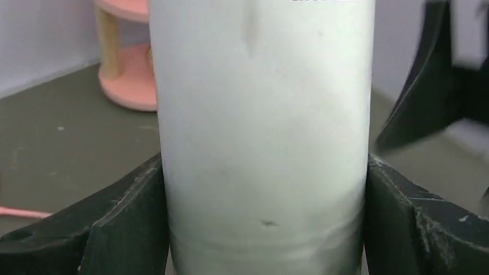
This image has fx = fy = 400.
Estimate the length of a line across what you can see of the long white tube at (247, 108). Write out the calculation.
Physical span ≈ 5.4 cm
Endpoints: (159, 108), (368, 108)
Span in pixels = 368 − 159 = 209 px
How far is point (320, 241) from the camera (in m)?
0.103
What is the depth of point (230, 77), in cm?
8.8
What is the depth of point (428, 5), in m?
0.291
